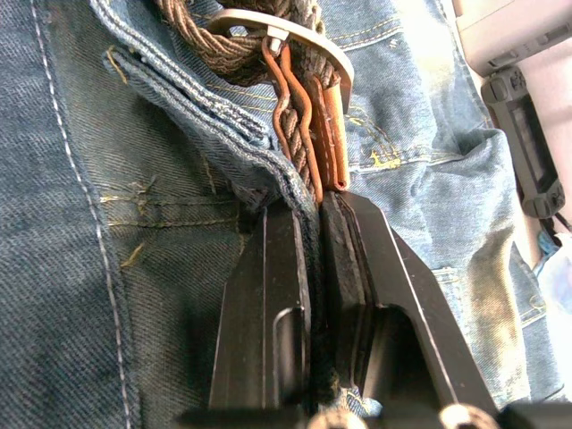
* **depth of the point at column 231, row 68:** 10 cm
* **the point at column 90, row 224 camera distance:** 8 cm
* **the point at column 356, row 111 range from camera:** 19 cm
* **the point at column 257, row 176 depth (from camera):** 8 cm
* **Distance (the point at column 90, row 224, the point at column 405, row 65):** 20 cm
